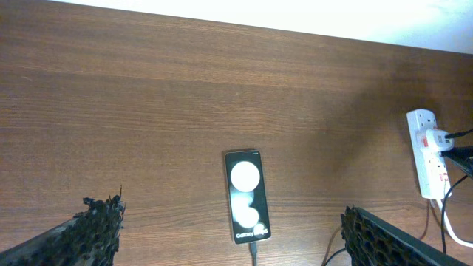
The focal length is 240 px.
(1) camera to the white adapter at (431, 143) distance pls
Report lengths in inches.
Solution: 20.4 inches
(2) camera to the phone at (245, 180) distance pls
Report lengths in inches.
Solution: 18.0 inches
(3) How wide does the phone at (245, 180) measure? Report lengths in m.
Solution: 0.069 meters
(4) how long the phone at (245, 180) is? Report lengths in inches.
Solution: 6.5 inches
